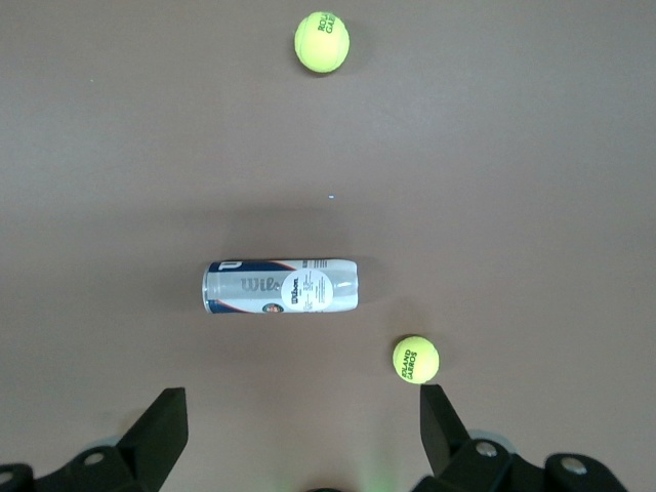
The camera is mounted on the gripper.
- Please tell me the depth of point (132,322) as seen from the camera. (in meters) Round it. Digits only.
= 0.62
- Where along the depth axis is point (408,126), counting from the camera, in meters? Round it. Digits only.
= 0.55
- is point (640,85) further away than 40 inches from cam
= nope
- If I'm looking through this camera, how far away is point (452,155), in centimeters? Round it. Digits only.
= 56
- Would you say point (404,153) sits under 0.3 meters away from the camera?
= nope
